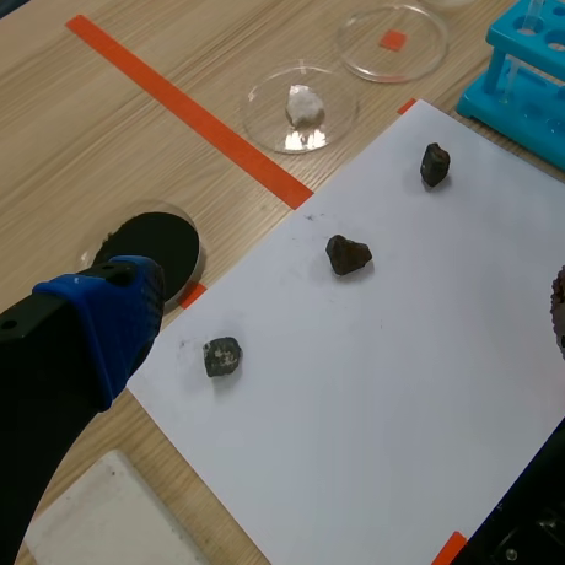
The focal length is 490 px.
Can you estimate how wide the rough dark-brown mineral chunk near column 349, row 257 actually is? 1.0 inches
